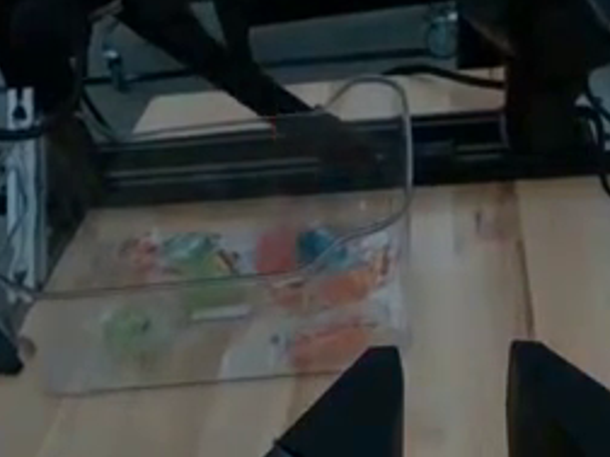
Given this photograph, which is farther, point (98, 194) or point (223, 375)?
point (98, 194)

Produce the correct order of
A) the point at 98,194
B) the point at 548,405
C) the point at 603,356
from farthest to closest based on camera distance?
the point at 98,194, the point at 603,356, the point at 548,405

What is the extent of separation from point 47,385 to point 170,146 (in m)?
0.232

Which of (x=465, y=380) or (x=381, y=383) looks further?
(x=465, y=380)

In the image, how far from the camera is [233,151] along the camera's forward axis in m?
0.626

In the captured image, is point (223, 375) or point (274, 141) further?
point (274, 141)

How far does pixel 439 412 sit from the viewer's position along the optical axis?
0.414 m

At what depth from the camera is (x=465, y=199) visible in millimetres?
564

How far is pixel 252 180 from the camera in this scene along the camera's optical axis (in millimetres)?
607

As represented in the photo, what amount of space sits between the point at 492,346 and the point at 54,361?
0.270 m

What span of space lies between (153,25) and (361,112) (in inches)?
10.10

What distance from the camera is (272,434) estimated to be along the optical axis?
1.388 ft

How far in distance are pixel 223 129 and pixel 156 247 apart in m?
0.115

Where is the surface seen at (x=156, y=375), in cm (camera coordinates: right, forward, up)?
(-8.8, 47.4, -8.8)

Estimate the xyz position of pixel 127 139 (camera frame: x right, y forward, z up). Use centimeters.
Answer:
(-14.4, 65.5, 7.3)

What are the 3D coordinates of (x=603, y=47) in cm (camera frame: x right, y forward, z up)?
(19.9, 51.1, 12.1)

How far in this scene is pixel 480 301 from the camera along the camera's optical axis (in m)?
0.477

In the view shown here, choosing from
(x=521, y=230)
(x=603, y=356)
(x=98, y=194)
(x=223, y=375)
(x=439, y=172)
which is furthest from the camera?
(x=98, y=194)

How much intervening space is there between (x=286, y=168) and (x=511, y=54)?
0.187 metres

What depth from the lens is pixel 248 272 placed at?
520mm

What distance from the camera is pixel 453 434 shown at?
0.400 meters

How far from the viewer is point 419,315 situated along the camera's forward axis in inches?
18.79

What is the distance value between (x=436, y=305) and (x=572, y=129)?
0.182 metres
